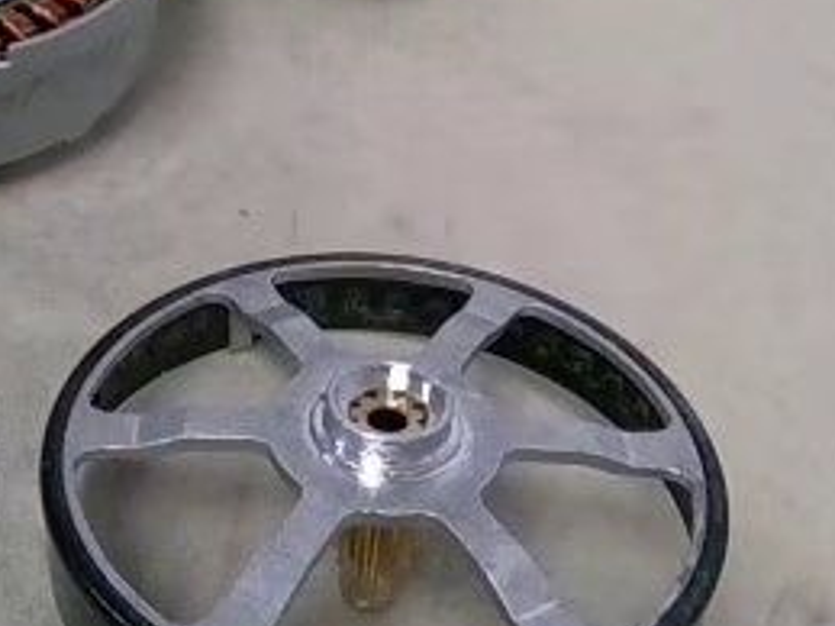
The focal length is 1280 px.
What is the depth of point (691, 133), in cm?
23.6
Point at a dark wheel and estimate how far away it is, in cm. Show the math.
Location: (388, 443)
Opposite edges: (53, 534), (723, 534)
Span in pixels = 723 - 53 = 670 px
Physical span ≈ 7.9 cm
Depth = focal length · physical span / span in pixels = 1280 · 7.9 / 670 = 15.1 cm
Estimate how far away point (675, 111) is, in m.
0.239
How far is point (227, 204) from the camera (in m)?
0.200
